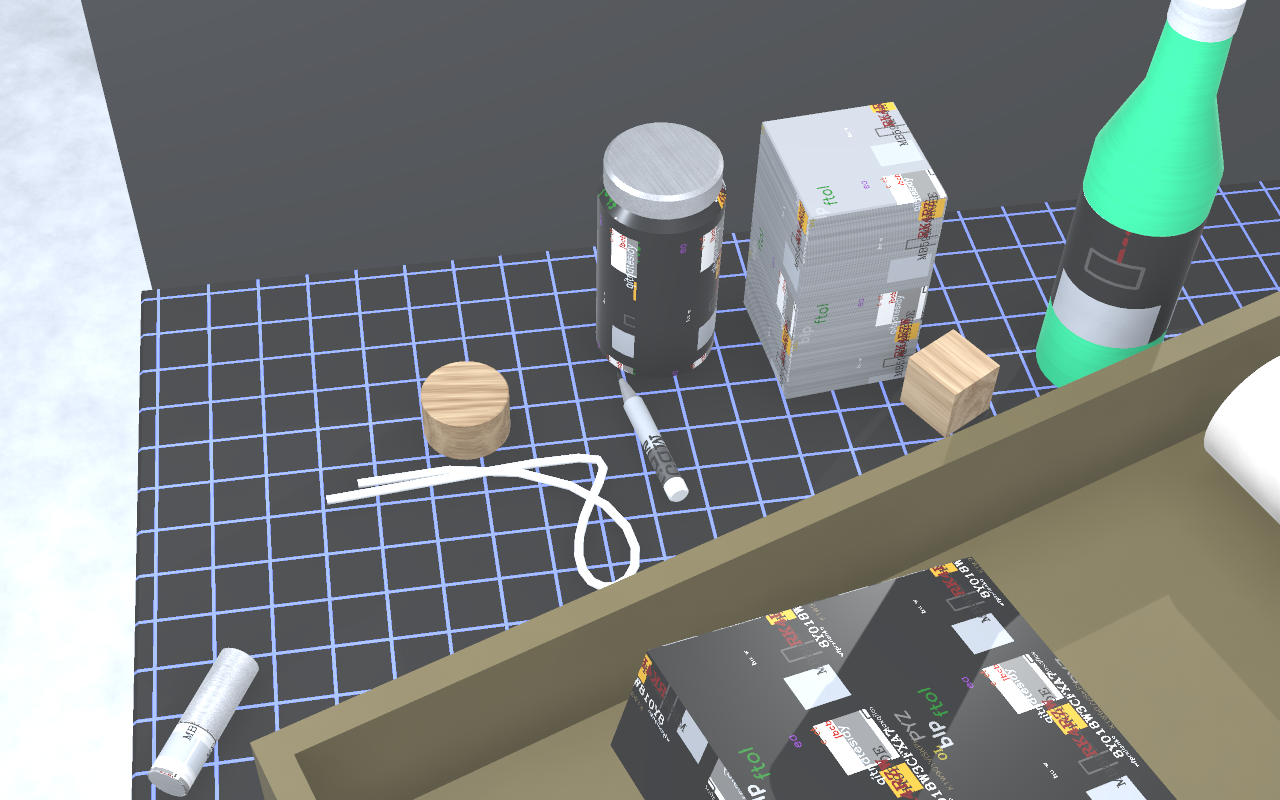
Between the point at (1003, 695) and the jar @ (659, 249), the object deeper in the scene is the jar @ (659, 249).
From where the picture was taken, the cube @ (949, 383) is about 87 centimeters away.
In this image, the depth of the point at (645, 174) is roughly 82 centimeters.
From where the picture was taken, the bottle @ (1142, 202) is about 81 centimeters away.
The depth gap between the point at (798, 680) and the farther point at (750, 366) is 23 centimeters.
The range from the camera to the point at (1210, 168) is 80 centimeters.
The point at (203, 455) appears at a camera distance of 86 centimeters.
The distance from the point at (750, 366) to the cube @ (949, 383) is 11 centimeters.
